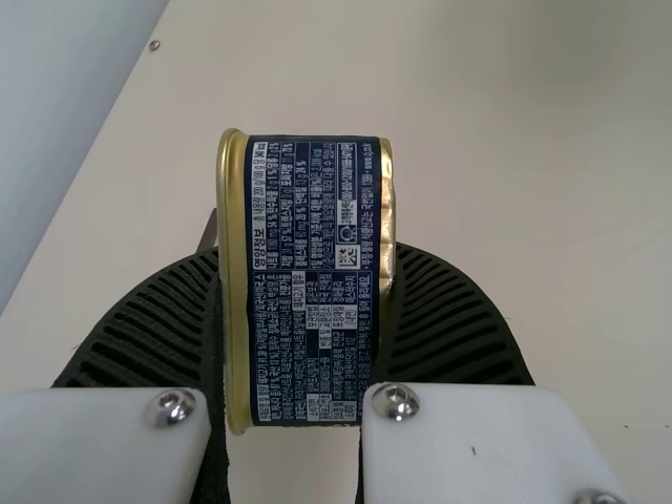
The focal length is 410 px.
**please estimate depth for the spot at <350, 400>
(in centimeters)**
11.3 centimeters

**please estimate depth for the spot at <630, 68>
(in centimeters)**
26.8 centimeters

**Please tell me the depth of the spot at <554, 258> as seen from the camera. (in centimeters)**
23.8 centimeters

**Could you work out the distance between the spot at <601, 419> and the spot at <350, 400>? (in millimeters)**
159 millimeters

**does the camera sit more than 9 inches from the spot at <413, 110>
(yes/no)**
yes

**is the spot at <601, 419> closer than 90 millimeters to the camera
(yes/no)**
no

